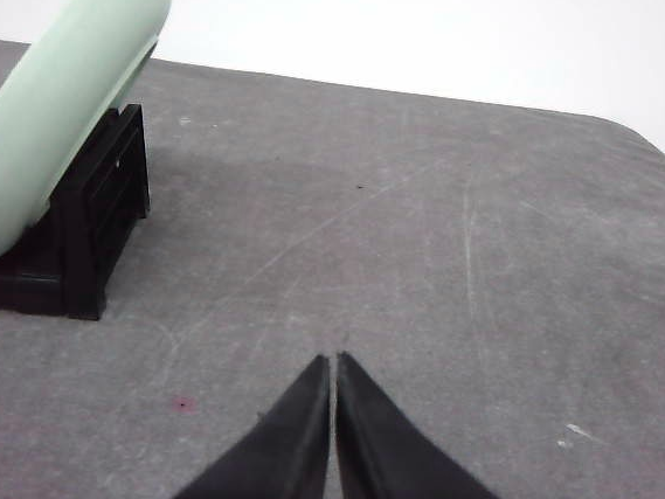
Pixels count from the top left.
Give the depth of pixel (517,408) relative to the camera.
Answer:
27.1 cm
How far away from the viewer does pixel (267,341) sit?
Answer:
28.7 cm
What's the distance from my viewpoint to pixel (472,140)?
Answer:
58.0 cm
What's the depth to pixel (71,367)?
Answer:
25.7 cm
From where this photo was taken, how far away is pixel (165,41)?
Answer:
65.7 cm
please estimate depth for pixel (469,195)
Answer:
46.4 cm
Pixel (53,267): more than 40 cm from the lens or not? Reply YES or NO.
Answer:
NO
